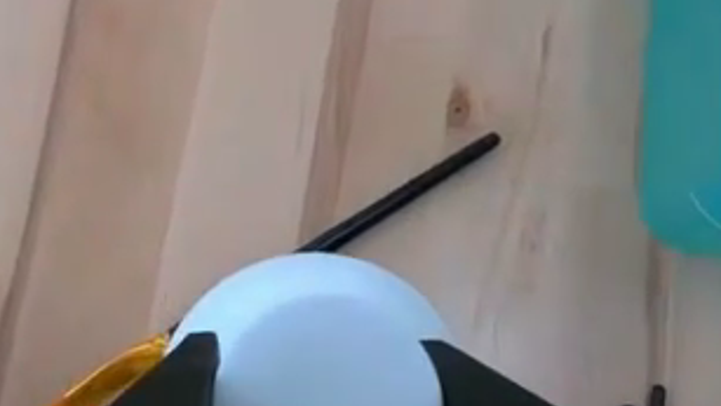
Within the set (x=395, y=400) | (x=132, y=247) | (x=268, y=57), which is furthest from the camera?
(x=268, y=57)

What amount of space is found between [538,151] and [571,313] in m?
0.056

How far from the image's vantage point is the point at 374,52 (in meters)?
0.278

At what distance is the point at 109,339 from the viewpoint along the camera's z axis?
0.241 meters

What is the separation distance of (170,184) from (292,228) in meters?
0.045

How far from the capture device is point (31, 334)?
0.239m

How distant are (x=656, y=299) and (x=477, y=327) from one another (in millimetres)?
60

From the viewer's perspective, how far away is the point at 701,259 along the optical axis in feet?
0.884

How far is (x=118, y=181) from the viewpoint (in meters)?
0.256

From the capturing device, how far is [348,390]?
0.292ft

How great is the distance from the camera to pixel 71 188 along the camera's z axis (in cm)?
25.3

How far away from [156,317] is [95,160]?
60mm

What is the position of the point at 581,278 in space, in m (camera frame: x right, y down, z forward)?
(0.072, 0.025, 0.264)

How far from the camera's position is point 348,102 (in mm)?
272

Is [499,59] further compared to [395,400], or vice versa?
[499,59]

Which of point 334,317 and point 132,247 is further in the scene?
point 132,247

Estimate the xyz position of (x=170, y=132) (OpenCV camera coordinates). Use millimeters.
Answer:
(-67, -25, 262)

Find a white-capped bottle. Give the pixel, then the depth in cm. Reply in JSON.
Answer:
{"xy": [311, 404], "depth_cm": 8.8}
